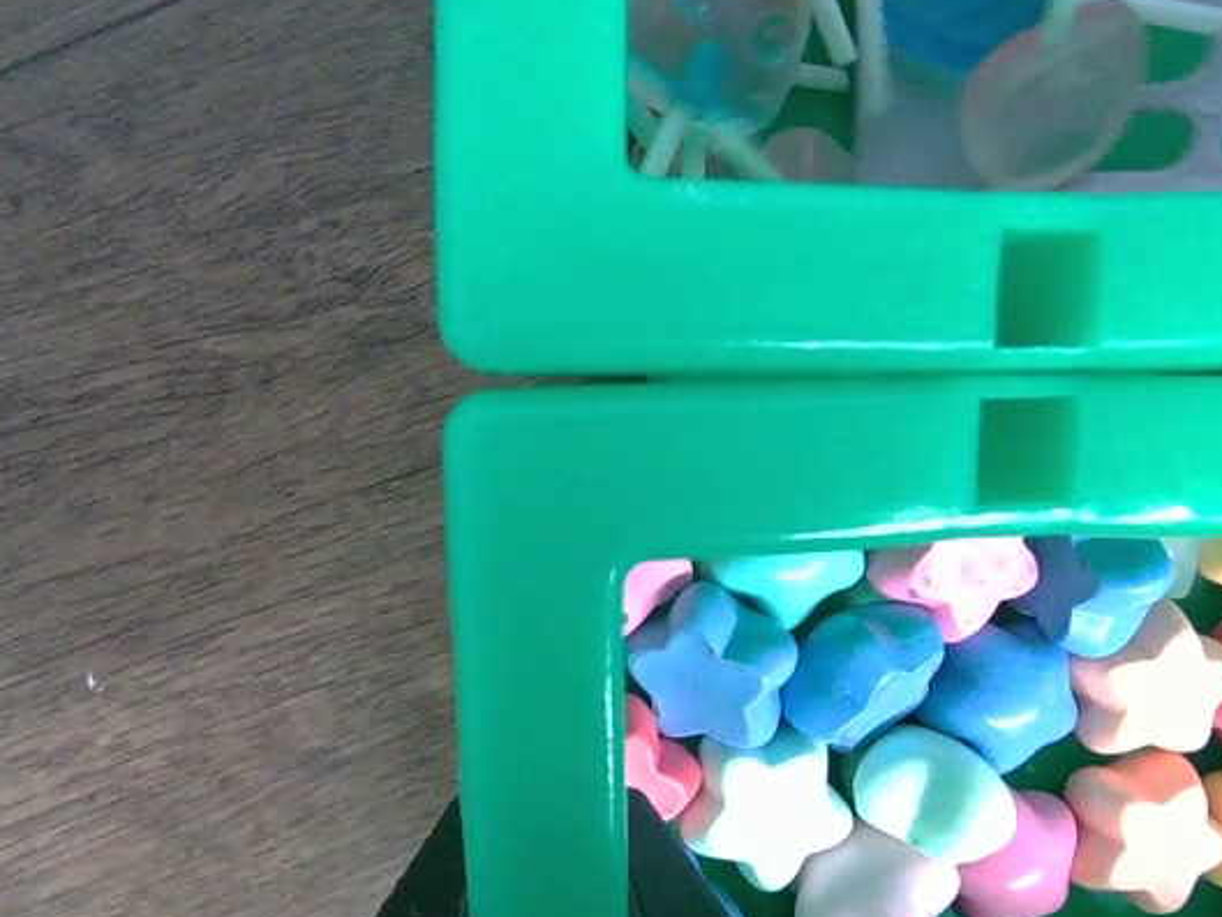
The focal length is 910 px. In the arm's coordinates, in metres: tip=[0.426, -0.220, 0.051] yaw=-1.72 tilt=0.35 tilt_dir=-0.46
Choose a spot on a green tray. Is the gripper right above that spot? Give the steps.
Green tray: at (578, 483)
Going straight down, the gripper lands at: (519, 718)
Error right in the image ≈ -0.002 m
Error up in the image ≈ 0.040 m
Image right, in the arm's axes = (cos(yaw), sin(yaw)) = (cos(-1.72), sin(-1.72)) = (-0.149, -0.989)
Image up, in the arm's axes = (-sin(yaw), cos(yaw)) = (0.989, -0.149)
Move = error right · image right + error up · image up = -0.002 · (-0.149, -0.989) + 0.040 · (0.989, -0.149) = (0.040, -0.004) m
New position = tip + move = (0.426, -0.220) + (0.040, -0.004) = (0.466, -0.224) m
Distance to move = √(0.040² + (-0.004)²) = 0.040 m
Lined up (within 0.02 m)? 0.040 ≥ 0.02, so no
